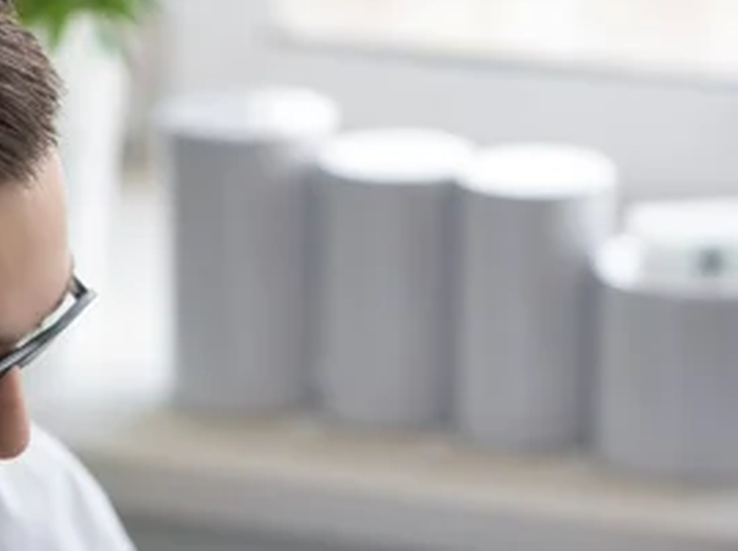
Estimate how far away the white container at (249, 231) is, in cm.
222.9
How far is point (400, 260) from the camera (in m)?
2.205
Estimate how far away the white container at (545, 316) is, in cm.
216.6
